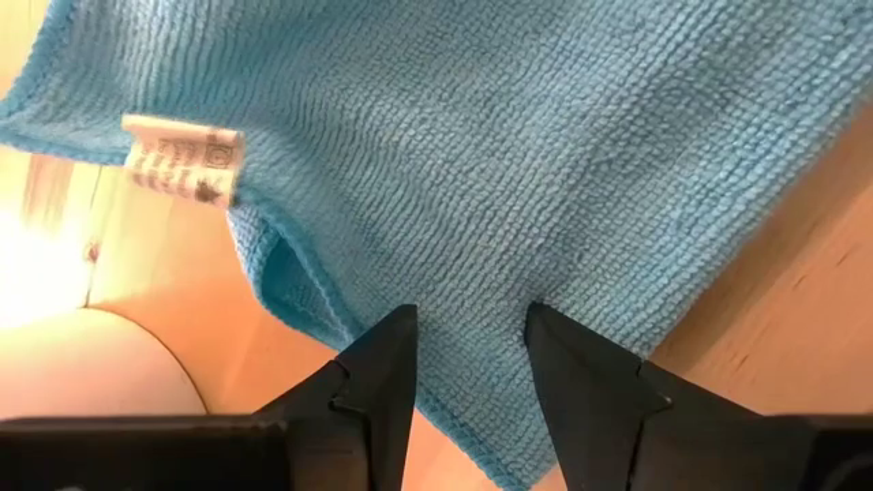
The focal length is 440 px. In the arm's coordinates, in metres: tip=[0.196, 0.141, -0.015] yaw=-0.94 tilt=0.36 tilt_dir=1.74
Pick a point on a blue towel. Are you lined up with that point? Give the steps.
Blue towel: pixel (516, 152)
Where the gripper would land: (480, 326)
Offset right in the picture ≈ 0.008 m
Offset up in the picture ≈ 0.043 m
Picture right, in the arm's axes = (cos(yaw), sin(yaw)) = (cos(-0.94), sin(-0.94)) = (0.590, -0.808)
Picture up, in the arm's axes = (-sin(yaw), cos(yaw)) = (0.808, 0.590)
Move = offset right · picture right + offset up · picture up = 0.008 · (0.590, -0.808) + 0.043 · (0.808, 0.590) = (0.039, 0.019) m
Goal = tip + move = (0.196, 0.141) + (0.039, 0.019) = (0.235, 0.160) m
Length of the move = √(0.039² + 0.019²) = 0.043 m
Lined up (within 0.02 m)? 0.043 ≥ 0.02, so no
